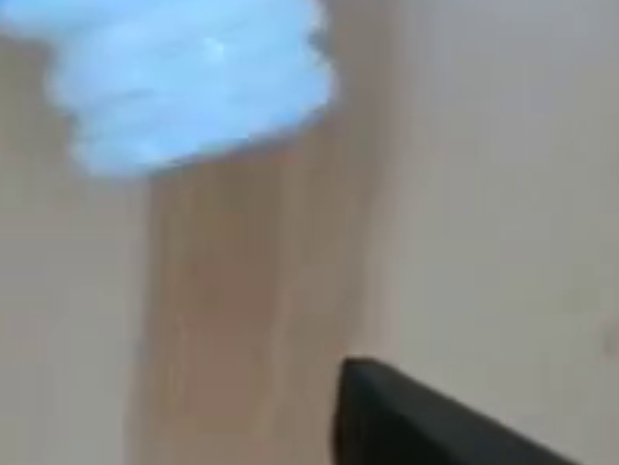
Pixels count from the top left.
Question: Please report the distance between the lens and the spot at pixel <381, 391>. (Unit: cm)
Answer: approximately 9.9 centimetres

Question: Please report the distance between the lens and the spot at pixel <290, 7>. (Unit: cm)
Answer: approximately 13.1 centimetres

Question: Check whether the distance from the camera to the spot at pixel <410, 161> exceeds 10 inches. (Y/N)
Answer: N

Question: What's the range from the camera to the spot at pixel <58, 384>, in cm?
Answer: approximately 17.7 centimetres

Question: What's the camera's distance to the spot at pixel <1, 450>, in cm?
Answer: approximately 17.7 centimetres

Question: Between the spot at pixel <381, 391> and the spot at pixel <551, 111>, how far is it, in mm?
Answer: approximately 98 millimetres

